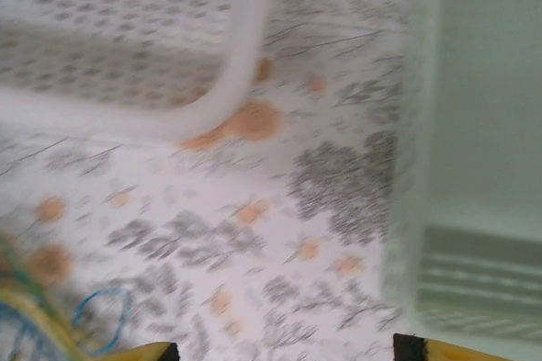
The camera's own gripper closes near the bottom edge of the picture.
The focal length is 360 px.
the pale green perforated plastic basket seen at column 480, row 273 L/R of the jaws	right
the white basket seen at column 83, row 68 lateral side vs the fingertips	left
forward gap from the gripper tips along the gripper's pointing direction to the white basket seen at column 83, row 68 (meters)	0.21
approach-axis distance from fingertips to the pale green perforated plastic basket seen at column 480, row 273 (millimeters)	132
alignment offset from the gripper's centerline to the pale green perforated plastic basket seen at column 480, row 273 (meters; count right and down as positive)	[0.13, 0.06]
